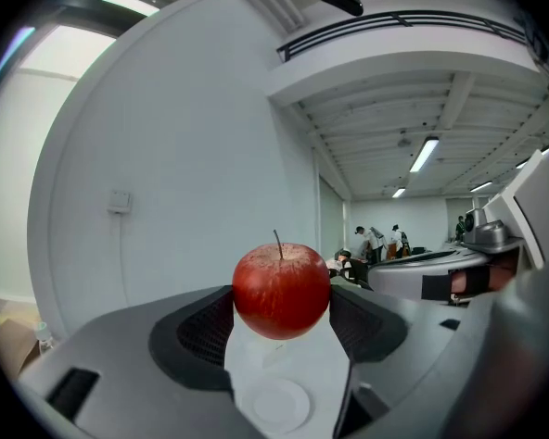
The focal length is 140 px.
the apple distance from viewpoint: 0.07 m.
